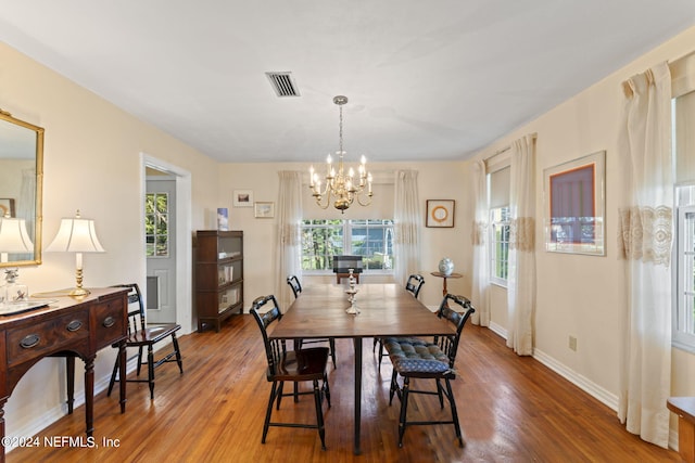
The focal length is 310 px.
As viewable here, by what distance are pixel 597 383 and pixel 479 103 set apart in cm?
259

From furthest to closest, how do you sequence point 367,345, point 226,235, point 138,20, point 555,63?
1. point 226,235
2. point 367,345
3. point 555,63
4. point 138,20

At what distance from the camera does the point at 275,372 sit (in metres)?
2.04

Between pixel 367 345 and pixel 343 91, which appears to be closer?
pixel 343 91

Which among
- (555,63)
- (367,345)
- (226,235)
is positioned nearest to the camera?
(555,63)

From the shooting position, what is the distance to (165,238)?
4.52 m

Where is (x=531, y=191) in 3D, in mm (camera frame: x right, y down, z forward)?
(1994, -435, 3410)

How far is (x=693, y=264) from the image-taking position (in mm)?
1991

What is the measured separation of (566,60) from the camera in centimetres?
220

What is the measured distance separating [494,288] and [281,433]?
11.2ft

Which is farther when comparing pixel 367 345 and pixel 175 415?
pixel 367 345

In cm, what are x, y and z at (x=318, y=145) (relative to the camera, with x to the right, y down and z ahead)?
(-39, -116, 427)

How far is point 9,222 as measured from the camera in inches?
73.2

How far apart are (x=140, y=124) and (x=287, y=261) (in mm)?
2707

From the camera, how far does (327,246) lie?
5.48 meters

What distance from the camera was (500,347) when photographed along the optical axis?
3.71 m

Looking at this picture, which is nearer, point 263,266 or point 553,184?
point 553,184

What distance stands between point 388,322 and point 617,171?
2.06m

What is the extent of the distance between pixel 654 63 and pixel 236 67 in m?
2.86

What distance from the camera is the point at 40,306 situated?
176 centimetres

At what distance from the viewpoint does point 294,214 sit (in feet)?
17.0

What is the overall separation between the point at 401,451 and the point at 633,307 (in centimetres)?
179

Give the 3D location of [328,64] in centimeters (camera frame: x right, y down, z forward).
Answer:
(-13, -117, 221)
